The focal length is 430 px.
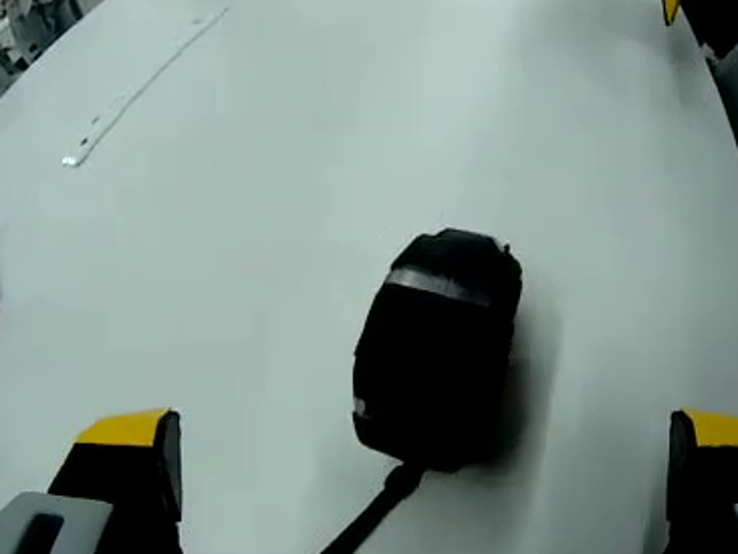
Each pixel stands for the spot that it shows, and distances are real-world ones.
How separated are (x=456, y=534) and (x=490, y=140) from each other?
0.236 m

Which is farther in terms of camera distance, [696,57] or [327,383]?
[696,57]

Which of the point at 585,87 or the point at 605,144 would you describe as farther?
the point at 585,87

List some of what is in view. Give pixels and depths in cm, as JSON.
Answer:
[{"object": "tape measure", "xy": [436, 345], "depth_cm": 11.8}]

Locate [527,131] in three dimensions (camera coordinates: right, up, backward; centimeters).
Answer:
(10.6, 9.8, -26.2)

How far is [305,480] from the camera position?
186 mm

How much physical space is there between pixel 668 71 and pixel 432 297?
33.0cm

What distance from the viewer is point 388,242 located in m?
0.241

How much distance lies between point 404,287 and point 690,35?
42.6 cm

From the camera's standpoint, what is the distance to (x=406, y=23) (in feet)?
1.201

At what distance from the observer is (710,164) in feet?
0.709

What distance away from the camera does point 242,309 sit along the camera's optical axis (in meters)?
0.239

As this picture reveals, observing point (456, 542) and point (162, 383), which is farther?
point (162, 383)

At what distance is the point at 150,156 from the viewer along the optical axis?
338 millimetres

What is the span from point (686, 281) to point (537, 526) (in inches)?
6.00

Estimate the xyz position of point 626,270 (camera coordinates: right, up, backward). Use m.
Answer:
(0.137, 0.000, -0.200)

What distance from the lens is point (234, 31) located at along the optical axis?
436mm

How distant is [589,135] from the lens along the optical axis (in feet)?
0.819
